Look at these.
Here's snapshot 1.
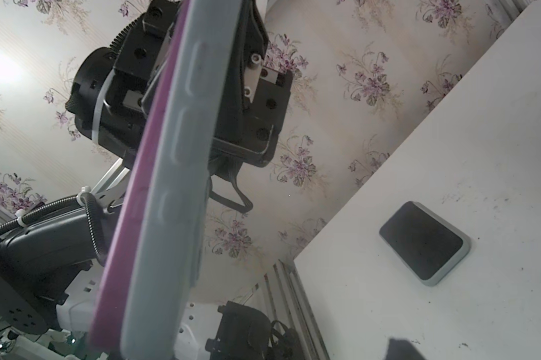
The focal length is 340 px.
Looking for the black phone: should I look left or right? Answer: right
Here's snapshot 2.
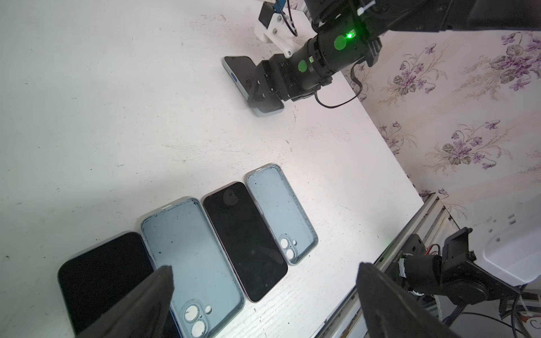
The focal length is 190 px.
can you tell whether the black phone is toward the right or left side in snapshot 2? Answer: left
